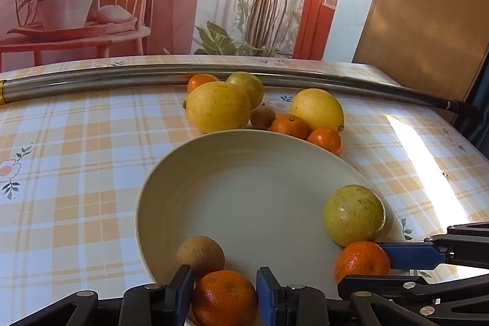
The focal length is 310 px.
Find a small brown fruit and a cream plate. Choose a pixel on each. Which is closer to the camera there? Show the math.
Small brown fruit: pixel (200, 254), depth ≈ 16.6 cm
Cream plate: pixel (249, 177), depth ≈ 25.7 cm
Comparison: 16.6 < 25.7
Closer: small brown fruit
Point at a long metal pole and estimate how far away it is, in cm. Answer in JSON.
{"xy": [105, 81], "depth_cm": 33.2}
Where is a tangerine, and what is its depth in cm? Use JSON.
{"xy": [224, 302], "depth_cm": 13.2}
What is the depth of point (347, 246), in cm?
19.2
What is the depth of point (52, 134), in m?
0.272
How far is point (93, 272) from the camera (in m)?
0.181
